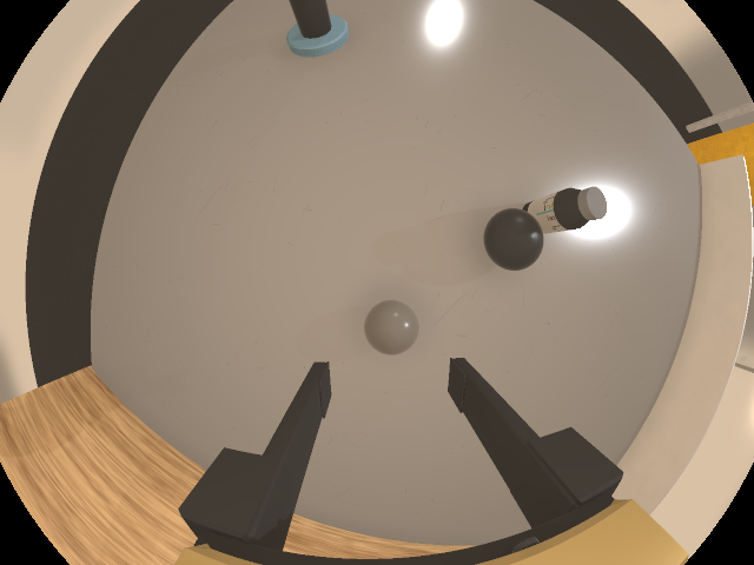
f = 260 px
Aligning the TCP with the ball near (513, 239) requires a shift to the right.
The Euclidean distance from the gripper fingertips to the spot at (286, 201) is 23.3 centimetres.
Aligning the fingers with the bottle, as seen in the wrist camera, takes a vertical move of 11.5 centimetres up.
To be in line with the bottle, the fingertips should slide 17.3 centimetres right.
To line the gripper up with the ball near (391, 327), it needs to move 0.8 centimetres right.
